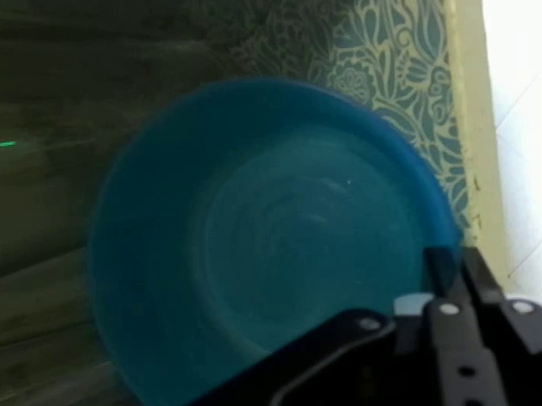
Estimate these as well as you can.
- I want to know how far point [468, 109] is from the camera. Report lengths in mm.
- 190 millimetres
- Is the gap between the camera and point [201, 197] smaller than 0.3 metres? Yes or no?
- yes
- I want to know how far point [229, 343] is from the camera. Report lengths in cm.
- 21.4 centimetres
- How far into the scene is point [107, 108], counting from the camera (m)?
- 0.234 metres
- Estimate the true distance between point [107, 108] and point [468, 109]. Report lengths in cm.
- 13.9 centimetres
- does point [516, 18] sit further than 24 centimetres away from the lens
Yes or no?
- yes
